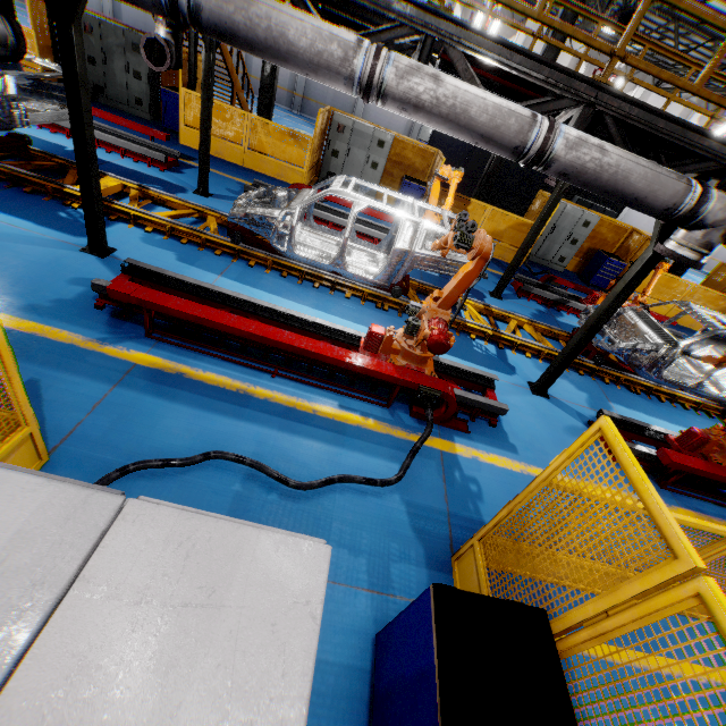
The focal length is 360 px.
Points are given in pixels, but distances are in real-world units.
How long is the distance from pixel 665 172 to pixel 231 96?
15.6 m

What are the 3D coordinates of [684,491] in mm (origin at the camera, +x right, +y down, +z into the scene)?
(5233, 2095, 5906)

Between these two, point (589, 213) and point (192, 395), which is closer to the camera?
point (192, 395)

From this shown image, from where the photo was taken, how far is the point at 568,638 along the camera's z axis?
7.15ft

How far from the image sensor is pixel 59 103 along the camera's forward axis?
7105 millimetres

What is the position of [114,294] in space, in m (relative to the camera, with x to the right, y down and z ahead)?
(-3.00, -0.83, 4.38)

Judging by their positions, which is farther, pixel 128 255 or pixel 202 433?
pixel 128 255

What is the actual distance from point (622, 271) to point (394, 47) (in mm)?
12419

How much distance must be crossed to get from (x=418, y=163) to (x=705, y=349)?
33.8ft

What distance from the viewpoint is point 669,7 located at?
3729 millimetres

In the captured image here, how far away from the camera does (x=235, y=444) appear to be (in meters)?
3.99

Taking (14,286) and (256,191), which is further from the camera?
(256,191)

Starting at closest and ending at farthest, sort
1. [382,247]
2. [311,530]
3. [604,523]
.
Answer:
[604,523], [311,530], [382,247]

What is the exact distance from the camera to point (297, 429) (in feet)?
14.5

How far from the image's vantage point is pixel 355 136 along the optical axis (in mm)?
12109

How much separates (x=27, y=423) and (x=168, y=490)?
4.00 feet

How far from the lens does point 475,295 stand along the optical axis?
9.56 meters

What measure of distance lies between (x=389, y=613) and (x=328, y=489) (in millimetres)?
1264

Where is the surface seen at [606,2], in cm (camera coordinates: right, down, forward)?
(1034, -1530, 1542)

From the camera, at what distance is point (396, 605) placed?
3264mm

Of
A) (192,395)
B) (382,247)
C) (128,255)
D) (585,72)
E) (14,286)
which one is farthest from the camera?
(585,72)

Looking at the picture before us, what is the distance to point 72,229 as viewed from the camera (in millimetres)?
6086

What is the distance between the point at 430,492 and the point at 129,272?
5148 millimetres
